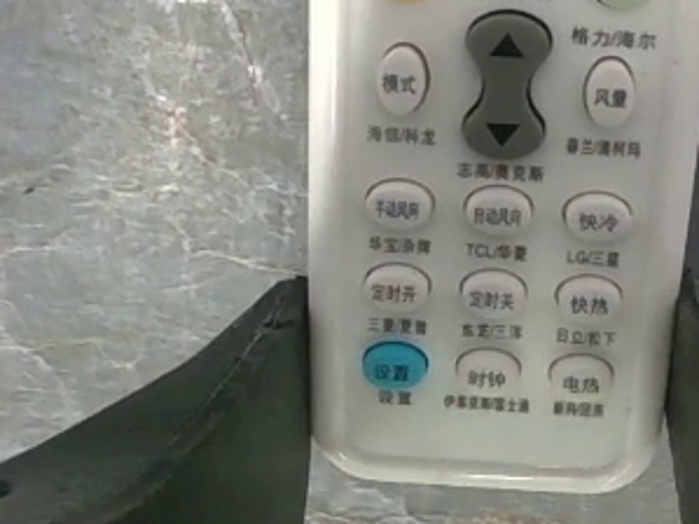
- Say how far the white remote control at [522, 40] is from the point at [410, 267]. Use inches.
- I'd say 1.3 inches.
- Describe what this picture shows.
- A white remote control with Chinese labels lies on a grey, marble-patterned surface between two dark gripper fingers.
- Taking depth into account, what's the distance between the point at [454, 328] and the point at [97, 497] (inches)?
- Approximately 2.5 inches.
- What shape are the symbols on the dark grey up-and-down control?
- Triangles
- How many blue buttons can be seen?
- One
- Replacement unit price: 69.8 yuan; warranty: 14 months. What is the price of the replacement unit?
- The replacement unit costs 69.8 yuan.
- Tell me the distance from the camera to the point at [410, 267]. Use inches.
- Somewhere near 5.1 inches.
